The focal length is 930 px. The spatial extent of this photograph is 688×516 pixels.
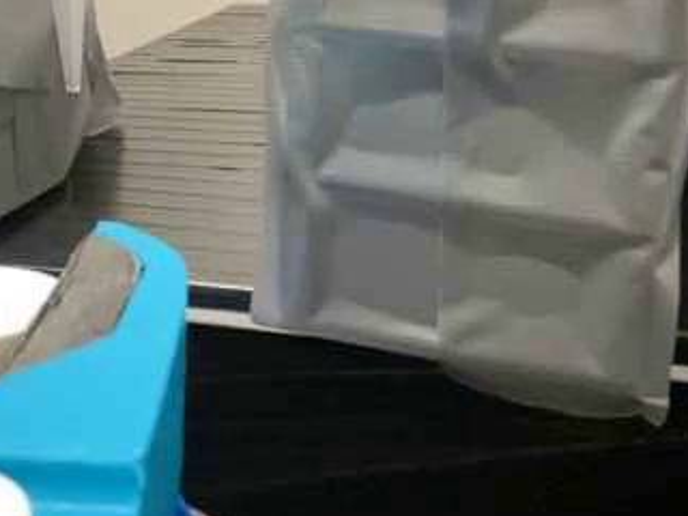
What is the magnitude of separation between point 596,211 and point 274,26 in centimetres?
7.7

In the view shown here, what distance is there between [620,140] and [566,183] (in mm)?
14

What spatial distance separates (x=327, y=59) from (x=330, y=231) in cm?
4.0

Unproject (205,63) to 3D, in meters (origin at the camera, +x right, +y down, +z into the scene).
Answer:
(-0.082, -0.116, 0.544)

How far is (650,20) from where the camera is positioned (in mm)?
177

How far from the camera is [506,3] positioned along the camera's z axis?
182mm

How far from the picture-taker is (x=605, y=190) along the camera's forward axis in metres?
0.19

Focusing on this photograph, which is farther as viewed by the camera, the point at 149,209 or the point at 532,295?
the point at 149,209

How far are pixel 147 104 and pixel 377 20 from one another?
290mm

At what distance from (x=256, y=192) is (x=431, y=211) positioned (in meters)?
0.14

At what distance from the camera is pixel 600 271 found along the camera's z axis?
0.20 m

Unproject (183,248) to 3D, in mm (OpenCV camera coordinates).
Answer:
(-50, -3, 288)

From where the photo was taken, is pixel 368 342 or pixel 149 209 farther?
pixel 149 209

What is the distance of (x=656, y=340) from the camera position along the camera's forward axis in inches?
8.13

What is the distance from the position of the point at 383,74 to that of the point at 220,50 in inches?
15.79

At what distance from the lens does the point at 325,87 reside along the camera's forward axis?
20.0 cm

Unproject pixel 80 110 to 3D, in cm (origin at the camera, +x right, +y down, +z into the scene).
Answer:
(-10.0, -5.6, 34.4)

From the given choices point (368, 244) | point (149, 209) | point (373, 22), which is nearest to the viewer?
point (373, 22)

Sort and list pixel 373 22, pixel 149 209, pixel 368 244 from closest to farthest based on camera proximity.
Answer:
pixel 373 22
pixel 368 244
pixel 149 209

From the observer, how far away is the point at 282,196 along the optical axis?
215mm

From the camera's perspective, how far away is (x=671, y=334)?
206 millimetres

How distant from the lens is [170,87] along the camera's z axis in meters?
0.49
